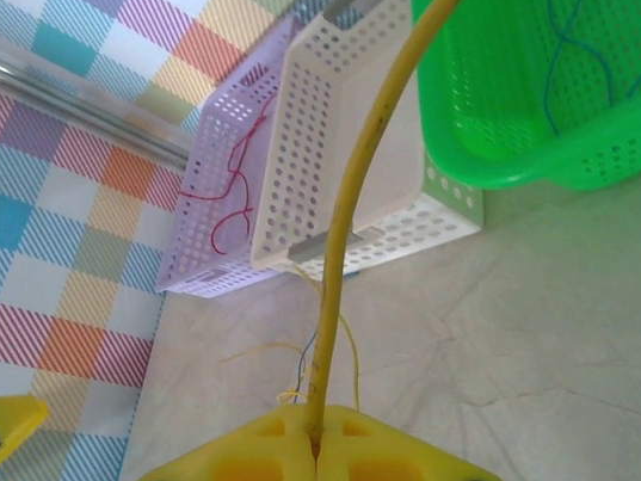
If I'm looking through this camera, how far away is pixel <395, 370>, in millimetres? Close to 370 millimetres.
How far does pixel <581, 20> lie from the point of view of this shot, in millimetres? Close to 344 millimetres.
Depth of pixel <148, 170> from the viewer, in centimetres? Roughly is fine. Maybe 95 centimetres.
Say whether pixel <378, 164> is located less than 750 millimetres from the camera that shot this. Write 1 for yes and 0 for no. 1
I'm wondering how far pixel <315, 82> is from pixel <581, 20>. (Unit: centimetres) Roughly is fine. ~30 centimetres
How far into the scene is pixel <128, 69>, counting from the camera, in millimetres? Around 776 millimetres.
